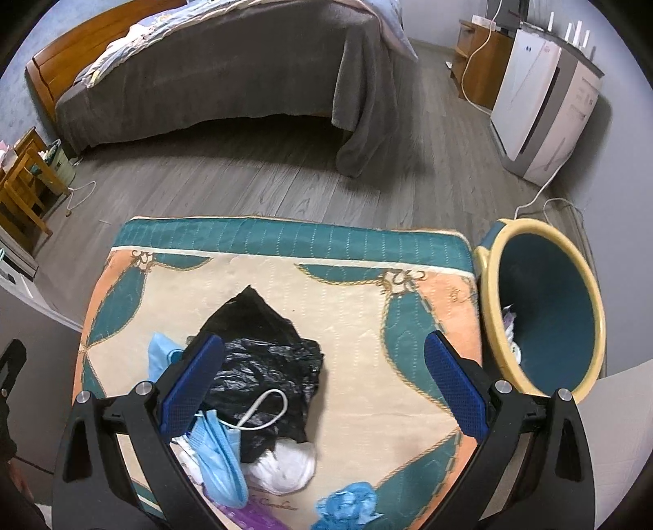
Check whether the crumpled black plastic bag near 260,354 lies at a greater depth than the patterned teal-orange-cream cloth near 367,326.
No

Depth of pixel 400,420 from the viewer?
Around 19.1 cm.

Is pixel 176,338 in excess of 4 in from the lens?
Yes

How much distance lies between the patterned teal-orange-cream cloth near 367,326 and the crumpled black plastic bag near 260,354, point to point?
Around 10.6 cm.

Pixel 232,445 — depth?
Maybe 15.0 cm.

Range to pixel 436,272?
The depth is 25.6 cm.

